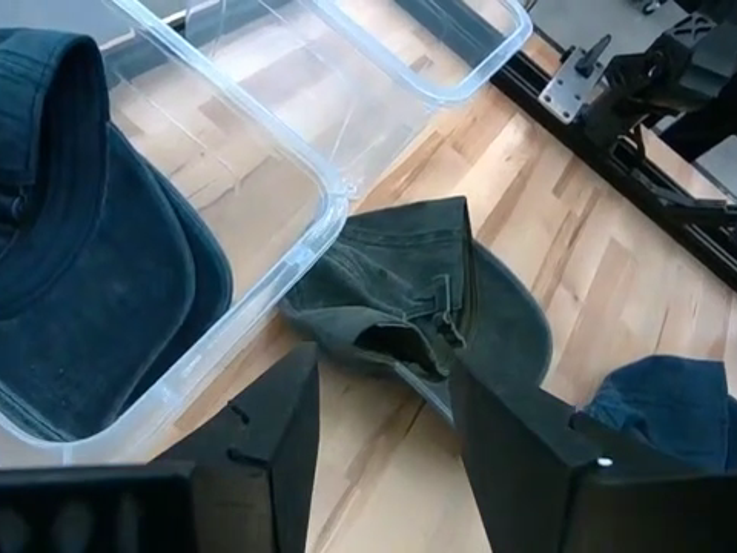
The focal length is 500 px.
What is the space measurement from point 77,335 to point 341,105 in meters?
0.336

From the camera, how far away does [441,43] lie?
62.7cm

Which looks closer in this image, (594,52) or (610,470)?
(610,470)

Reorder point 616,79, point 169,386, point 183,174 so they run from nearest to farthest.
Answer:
point 169,386
point 183,174
point 616,79

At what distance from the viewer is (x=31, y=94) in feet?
0.793

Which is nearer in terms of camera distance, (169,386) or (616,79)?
(169,386)

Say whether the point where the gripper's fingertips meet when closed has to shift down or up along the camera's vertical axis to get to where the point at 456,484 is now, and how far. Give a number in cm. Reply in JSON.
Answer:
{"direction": "down", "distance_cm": 13.2}

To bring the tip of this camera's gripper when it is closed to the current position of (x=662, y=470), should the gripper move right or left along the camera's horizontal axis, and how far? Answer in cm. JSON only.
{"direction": "right", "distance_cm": 3.0}

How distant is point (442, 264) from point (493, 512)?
12.94 inches

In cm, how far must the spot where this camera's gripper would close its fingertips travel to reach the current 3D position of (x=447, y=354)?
28.2

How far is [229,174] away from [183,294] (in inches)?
5.49

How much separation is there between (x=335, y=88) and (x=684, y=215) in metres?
0.453

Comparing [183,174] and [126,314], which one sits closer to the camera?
[126,314]

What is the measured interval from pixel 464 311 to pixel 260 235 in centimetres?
17.4

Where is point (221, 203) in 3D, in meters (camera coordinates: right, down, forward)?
(-0.117, -0.058, 0.391)

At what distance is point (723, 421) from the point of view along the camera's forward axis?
1.487 feet

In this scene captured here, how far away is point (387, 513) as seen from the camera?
1.099 ft

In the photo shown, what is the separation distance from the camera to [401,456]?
35.7 centimetres

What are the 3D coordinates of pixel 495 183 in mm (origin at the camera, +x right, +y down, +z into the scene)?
(136, -100, 544)

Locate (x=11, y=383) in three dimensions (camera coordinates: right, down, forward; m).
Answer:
(-0.171, 0.051, 0.228)

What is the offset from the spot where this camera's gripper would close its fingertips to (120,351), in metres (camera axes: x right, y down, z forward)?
(-0.148, 0.023, 0.169)

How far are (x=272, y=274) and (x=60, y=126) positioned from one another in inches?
6.17

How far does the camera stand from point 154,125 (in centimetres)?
39.7

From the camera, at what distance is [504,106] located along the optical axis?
0.621 m

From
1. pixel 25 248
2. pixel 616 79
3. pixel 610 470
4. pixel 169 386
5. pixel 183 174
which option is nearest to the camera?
pixel 610 470

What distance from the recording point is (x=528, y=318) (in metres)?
0.421

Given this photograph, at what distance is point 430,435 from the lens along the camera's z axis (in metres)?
0.375
